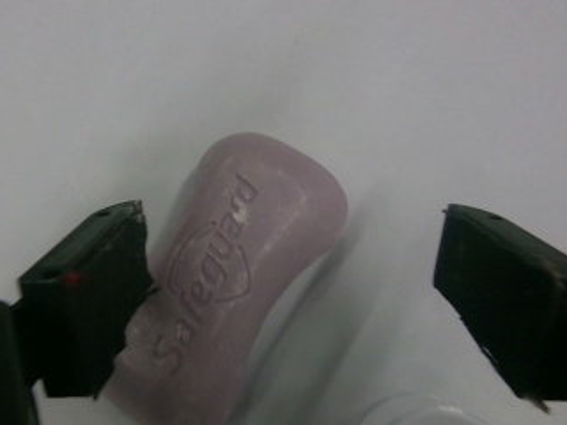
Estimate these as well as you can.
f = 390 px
**Question:** Which is farther out, point x=77, y=404 or point x=160, y=114?
**Answer:** point x=160, y=114

**Question:** Which is farther out, point x=108, y=147 or point x=264, y=310?
**Answer:** point x=108, y=147

**Question:** Which is farther out, point x=54, y=149 or point x=293, y=404?
**Answer:** point x=54, y=149

**Question:** I'd like the distance from the camera to point x=378, y=199. Measure in inches. Spell it out.
**Answer:** six inches

**Question:** How far is point x=378, y=199 from point x=77, y=404 (inches)? Spell it out.
**Answer:** five inches

**Question:** How far apart are point x=108, y=147 and point x=54, y=149 in real space, point to point (inches)? Spell it out.
**Answer:** one inch

**Question:** What's the as-the-crow-flies distance from point x=293, y=404 to point x=160, y=114 (inches)? Spell it out.
**Answer:** five inches

